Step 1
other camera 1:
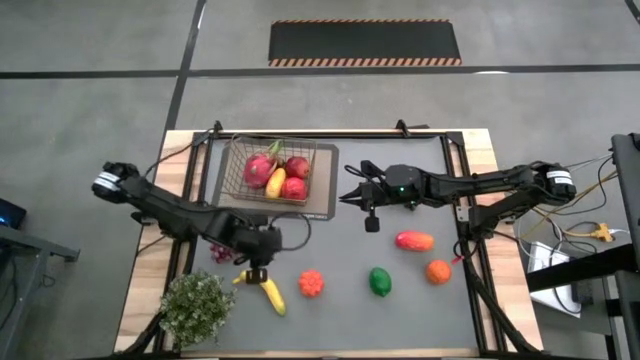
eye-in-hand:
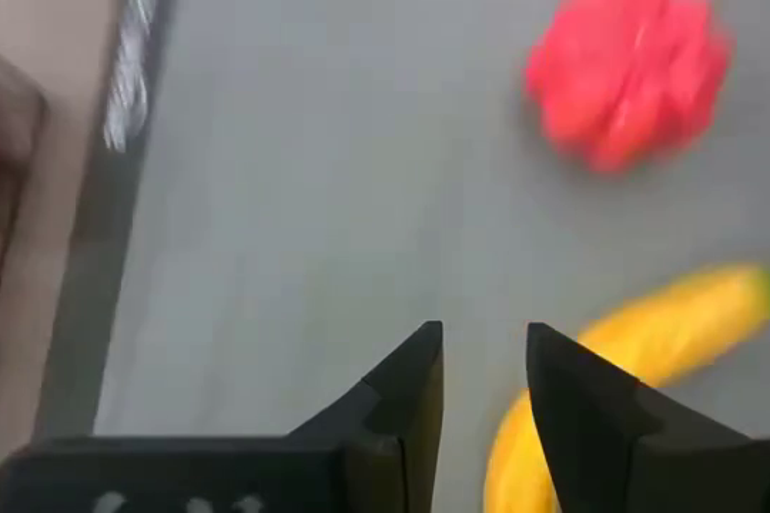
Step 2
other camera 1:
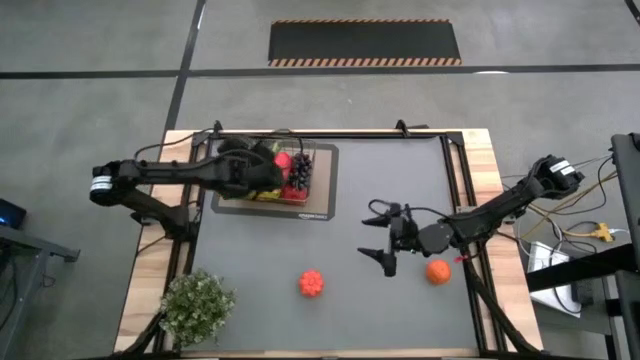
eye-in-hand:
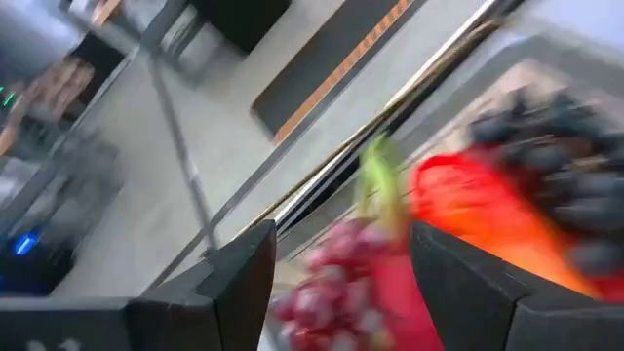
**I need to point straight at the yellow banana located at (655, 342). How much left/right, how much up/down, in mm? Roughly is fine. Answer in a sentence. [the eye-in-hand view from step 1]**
The alignment correction needed for the yellow banana located at (655, 342) in the gripper's frame is 75 mm right and 39 mm down.

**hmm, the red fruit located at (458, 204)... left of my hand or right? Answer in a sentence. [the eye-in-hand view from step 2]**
Relative to the end effector, the red fruit located at (458, 204) falls on the right.

